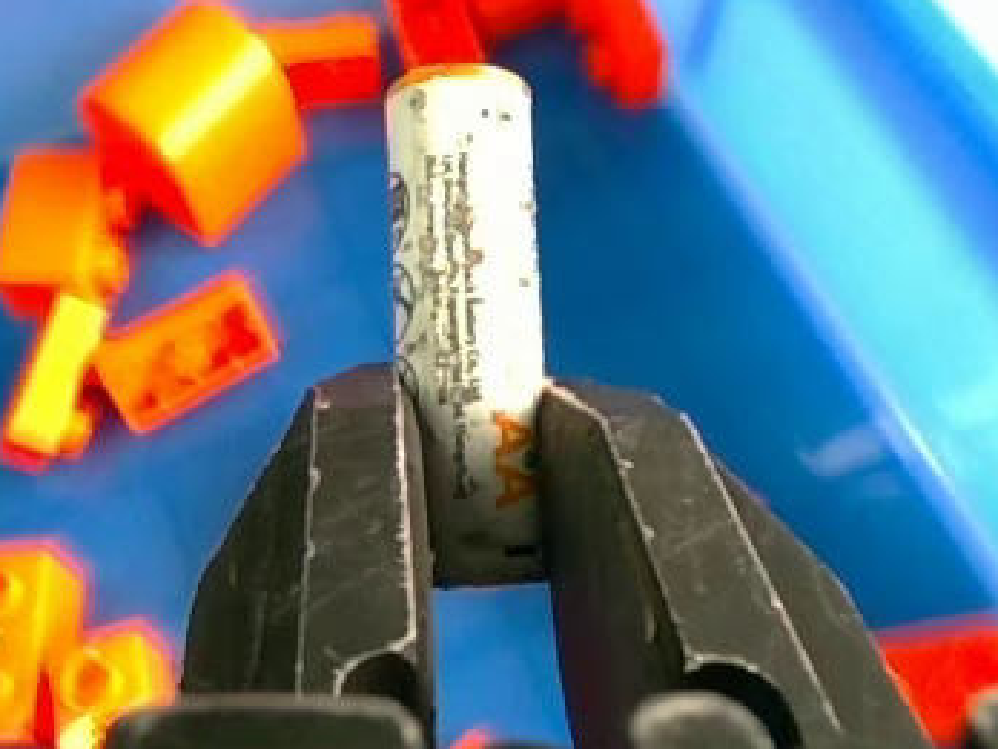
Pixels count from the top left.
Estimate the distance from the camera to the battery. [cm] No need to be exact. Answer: Approximately 10 cm.
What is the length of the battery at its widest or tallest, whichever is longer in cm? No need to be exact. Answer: Approximately 5 cm.
